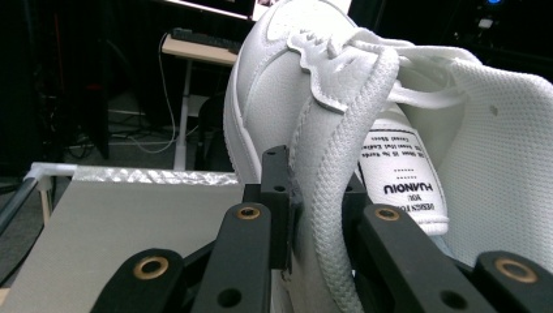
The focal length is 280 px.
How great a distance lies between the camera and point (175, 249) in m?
0.223

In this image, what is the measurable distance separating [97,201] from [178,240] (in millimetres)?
83

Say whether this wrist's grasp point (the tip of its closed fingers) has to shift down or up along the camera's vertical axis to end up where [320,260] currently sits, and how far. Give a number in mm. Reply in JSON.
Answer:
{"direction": "down", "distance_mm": 22}

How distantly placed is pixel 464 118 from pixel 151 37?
1.947 metres

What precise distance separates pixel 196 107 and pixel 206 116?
958 mm

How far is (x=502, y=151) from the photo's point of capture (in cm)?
9.7

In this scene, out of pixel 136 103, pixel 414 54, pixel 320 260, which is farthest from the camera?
pixel 136 103

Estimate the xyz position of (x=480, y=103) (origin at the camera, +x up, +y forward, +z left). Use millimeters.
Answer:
(19, 103, -76)

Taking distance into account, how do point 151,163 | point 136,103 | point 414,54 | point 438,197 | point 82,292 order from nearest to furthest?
1. point 438,197
2. point 414,54
3. point 82,292
4. point 151,163
5. point 136,103

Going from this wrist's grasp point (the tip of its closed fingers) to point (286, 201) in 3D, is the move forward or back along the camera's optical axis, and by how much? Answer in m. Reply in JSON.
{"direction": "back", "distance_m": 0.032}

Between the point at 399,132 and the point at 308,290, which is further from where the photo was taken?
the point at 399,132

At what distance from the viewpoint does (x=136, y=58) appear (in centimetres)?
178.1

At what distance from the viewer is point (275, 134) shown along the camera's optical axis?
0.117 m

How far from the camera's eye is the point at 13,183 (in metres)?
1.300

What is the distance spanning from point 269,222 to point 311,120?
3.5cm

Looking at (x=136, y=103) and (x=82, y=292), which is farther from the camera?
(x=136, y=103)

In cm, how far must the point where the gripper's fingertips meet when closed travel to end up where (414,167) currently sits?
4.9

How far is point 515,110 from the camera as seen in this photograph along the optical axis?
93 millimetres

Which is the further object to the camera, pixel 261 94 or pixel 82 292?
pixel 82 292

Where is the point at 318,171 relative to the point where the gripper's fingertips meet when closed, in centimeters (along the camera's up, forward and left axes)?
(0.2, -3.3, -0.2)

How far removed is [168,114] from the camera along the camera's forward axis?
1.953 metres

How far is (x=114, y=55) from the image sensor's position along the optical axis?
133.9 centimetres

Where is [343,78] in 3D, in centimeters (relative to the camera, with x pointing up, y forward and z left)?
(2.3, 8.4, -2.0)

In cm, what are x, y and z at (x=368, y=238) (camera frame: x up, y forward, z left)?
(-2.0, 6.8, -2.3)

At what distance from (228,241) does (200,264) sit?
0.011m

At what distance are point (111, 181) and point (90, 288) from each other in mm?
117

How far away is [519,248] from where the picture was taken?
0.091 m
